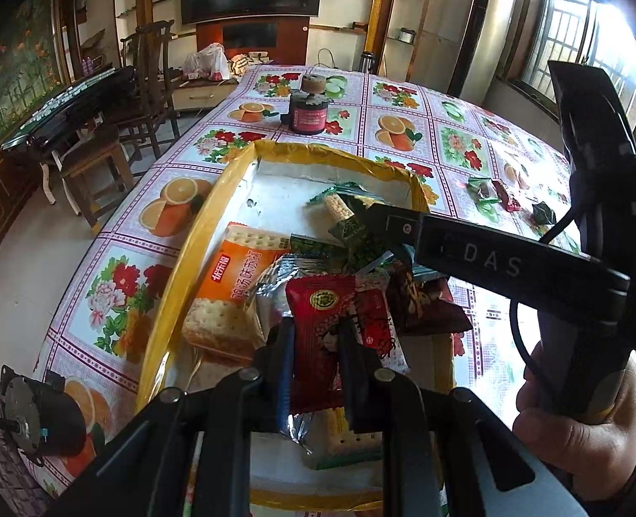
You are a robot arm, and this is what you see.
(1) Is point (450, 105) or is point (189, 108) the farther one from the camera?
Solution: Point (189, 108).
(2) Any red snack packet in view?
Solution: Yes.
(3) Give the pixel coordinates of the orange cracker packet.
Solution: (236, 278)
(4) Camera-to-red label seen at (308, 109) range?
Solution: 320mm.
(5) Distance from point (509, 167) to point (105, 205)?
Solution: 1796mm.
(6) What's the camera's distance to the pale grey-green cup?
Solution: I'd need a view that shows the pale grey-green cup, and this one doesn't.
